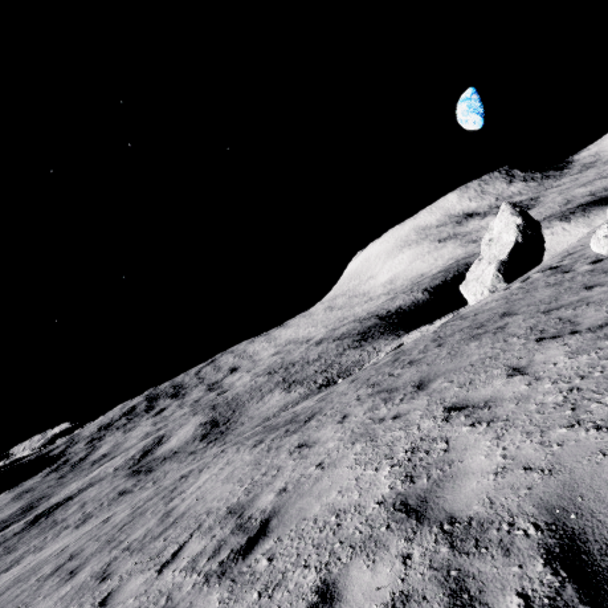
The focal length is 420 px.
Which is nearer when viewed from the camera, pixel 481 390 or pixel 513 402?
pixel 513 402

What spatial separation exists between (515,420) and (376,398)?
190 inches

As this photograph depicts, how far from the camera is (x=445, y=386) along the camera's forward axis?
23.4 ft

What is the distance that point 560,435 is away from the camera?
145 inches

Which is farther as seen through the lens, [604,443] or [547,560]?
[604,443]

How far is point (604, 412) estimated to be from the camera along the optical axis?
11.9ft

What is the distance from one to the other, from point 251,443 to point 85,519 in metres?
61.9

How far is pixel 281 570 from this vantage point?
13.9 feet

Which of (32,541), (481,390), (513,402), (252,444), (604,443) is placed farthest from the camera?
(32,541)

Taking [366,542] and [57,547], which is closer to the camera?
[366,542]

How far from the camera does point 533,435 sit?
3.94 m

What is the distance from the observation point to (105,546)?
1032 centimetres

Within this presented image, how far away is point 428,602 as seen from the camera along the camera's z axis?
2699mm

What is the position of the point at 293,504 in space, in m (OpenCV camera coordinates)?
(-0.14, 2.76, 5.85)

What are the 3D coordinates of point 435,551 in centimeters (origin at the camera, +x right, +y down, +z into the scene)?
(97, 184, 314)

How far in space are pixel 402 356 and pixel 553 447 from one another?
10.3m

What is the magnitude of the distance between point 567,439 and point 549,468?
0.42m

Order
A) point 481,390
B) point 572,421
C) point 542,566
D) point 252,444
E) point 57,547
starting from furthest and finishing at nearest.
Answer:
1. point 57,547
2. point 252,444
3. point 481,390
4. point 572,421
5. point 542,566

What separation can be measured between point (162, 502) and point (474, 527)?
1106cm

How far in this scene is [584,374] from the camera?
4.60 m

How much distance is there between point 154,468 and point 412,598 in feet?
274

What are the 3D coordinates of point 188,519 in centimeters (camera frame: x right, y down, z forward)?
(-223, 420, 831)

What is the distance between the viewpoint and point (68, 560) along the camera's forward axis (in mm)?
11184
